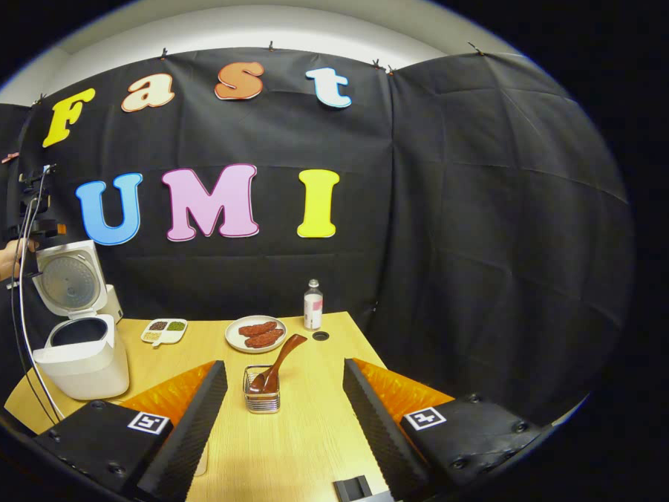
What depth does the camera see the spot at <276, 344> at?
Answer:
about 25.4 inches
Find the depth of the spot at <309, 127>.
Answer:
about 33.6 inches
how far away is the spot at <281, 263> from the camera in this shot
Answer:
about 36.3 inches
Is it the case that the spot at <237, 413> lies farther from the camera than the spot at <439, 353>? Yes or no?
Answer:
no
What's the camera depth reading for the spot at <240, 193>?
Answer:
about 31.9 inches
Depth reading at the spot at <225, 277>?
Answer:
about 33.7 inches
